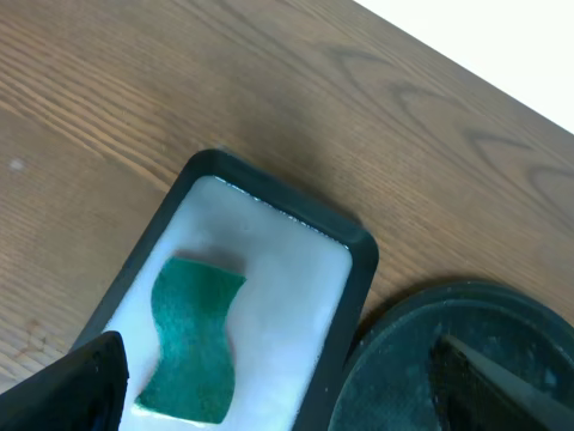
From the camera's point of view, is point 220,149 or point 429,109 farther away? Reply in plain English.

In terms of distance to the camera, between point 429,109 and point 220,149 the larger belongs to point 429,109.

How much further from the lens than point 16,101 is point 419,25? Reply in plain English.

Relative to the camera, point 419,25 is deeper than point 16,101 by 0.153 metres.

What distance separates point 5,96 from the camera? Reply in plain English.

The range from the camera to point 5,96 is 0.336 metres.

